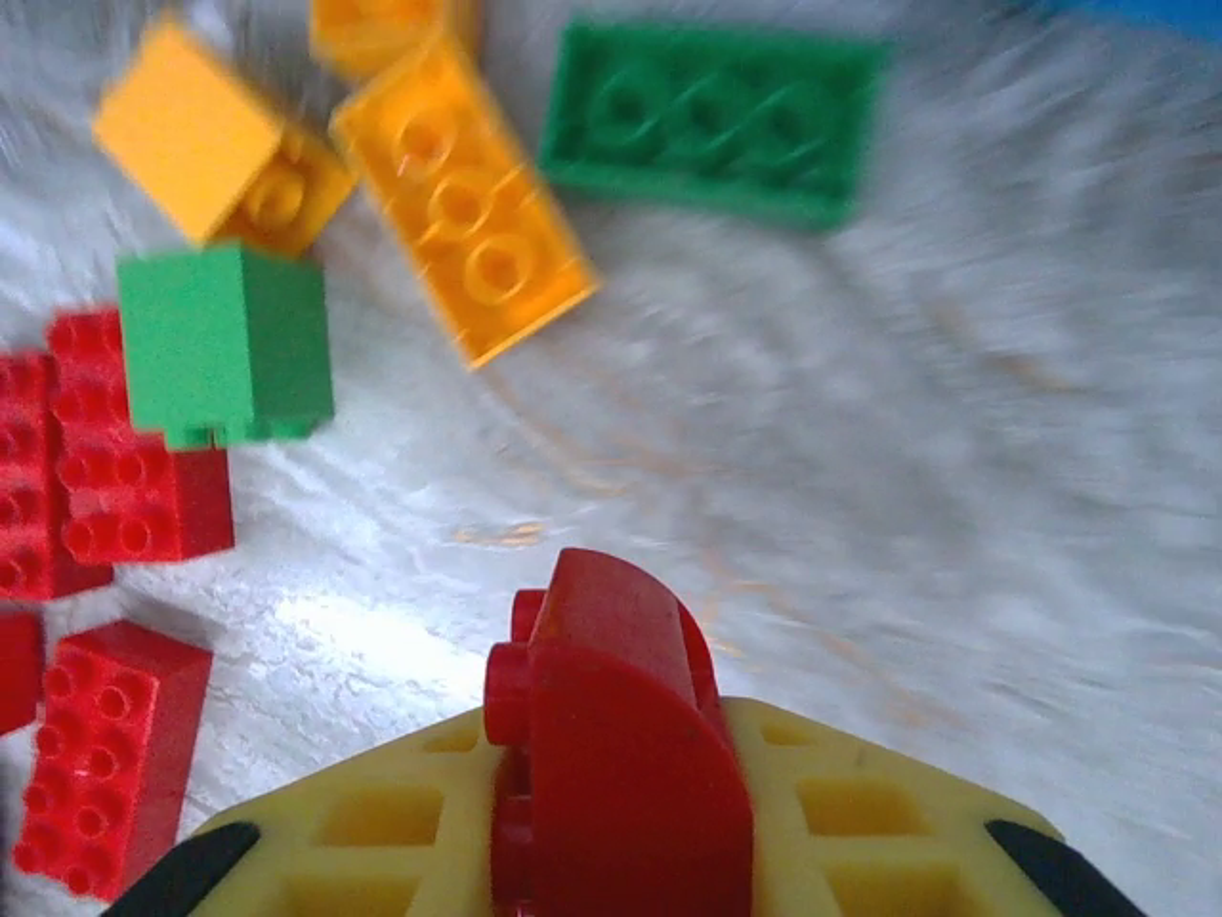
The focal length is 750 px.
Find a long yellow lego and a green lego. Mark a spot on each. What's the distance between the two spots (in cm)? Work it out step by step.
Long yellow lego: at (482, 228), depth ≈ 15.9 cm
Green lego: at (226, 358), depth ≈ 16.0 cm
Offset across the image ≈ 6.2 cm
Depth offset = 16.0 − 15.9 = 0.1 cm
Straight-line distance = √(offset across the image² + depth offset²) = √(6.2² + 0.1²) = 6.2 cm
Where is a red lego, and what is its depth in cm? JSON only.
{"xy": [125, 686], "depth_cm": 18.3}
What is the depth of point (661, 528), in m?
0.176
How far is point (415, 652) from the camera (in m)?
0.190
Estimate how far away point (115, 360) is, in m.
0.180
